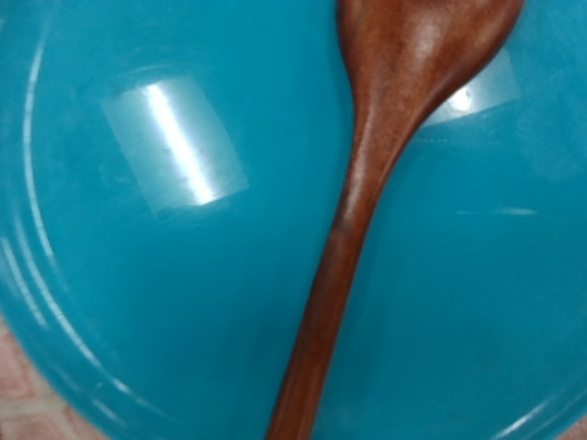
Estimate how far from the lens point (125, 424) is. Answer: Point (125, 424) is at a depth of 139 millimeters.
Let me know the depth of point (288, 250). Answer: The camera is separated from point (288, 250) by 139 millimeters.
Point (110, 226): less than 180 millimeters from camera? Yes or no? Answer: Yes.
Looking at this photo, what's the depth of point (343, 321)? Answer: From where the picture was taken, point (343, 321) is about 138 millimeters away.
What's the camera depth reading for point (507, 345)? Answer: Along the camera's viewing axis, point (507, 345) is 135 millimeters out.
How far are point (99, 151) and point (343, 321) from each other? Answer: The straight-line distance between point (99, 151) and point (343, 321) is 74 millimeters.
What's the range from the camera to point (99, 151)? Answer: Point (99, 151) has a depth from the camera of 140 millimeters.
